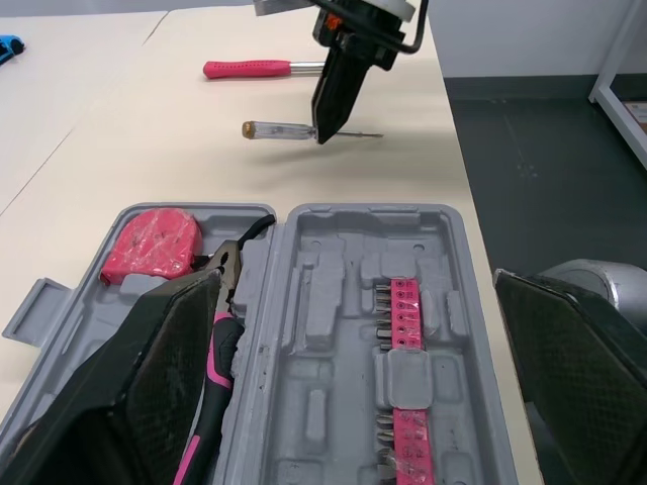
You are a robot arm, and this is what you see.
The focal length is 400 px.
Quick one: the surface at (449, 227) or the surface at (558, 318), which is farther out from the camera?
The surface at (449, 227)
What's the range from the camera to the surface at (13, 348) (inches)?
~9.7 inches
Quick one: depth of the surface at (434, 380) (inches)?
~8.4 inches
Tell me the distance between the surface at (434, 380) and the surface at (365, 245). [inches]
~4.0 inches
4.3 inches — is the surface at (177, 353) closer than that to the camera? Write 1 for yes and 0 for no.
1
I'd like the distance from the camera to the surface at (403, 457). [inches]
~7.0 inches
